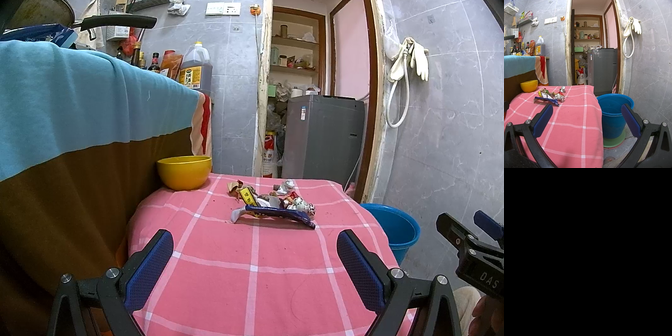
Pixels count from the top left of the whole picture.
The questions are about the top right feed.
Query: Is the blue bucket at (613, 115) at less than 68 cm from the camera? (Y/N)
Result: Y.
